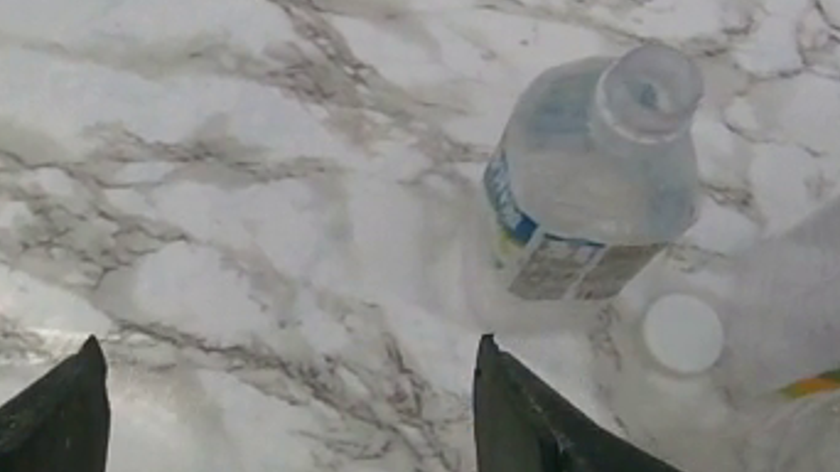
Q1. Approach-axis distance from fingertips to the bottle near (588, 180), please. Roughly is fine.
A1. Roughly 142 millimeters.

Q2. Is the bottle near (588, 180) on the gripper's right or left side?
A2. Should be right.

